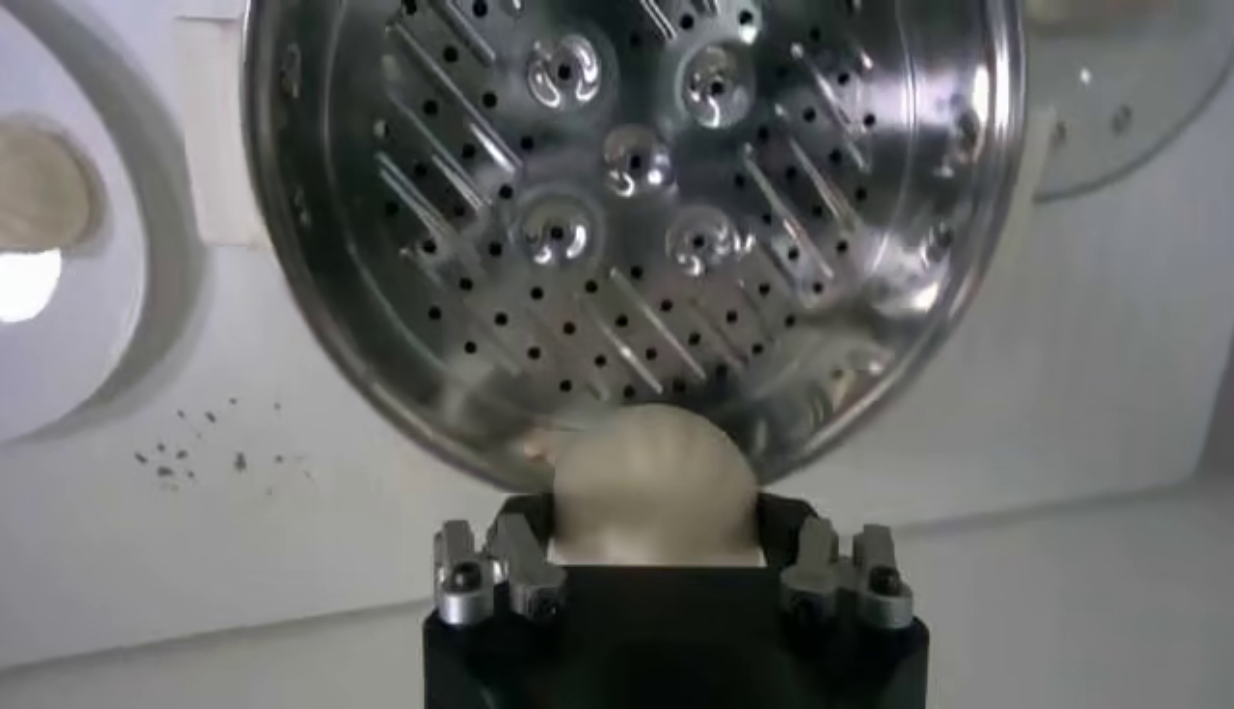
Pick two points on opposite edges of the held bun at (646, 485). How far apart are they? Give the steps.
True span ~ 7.4 cm
Endpoints: (554, 485), (756, 485)
Span in pixels = 756 - 554 = 202 px
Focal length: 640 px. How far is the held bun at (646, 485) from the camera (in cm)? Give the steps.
Distance = focal length * true span / span in pixels = 640 * 7.4 / 202 = 23.4 cm
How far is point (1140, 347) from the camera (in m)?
0.573
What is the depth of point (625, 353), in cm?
34.3
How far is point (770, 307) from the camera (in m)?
0.342
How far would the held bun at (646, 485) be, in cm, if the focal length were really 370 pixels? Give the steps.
Distance = focal length * true span / span in pixels = 370 * 7.4 / 202 = 13.6 cm
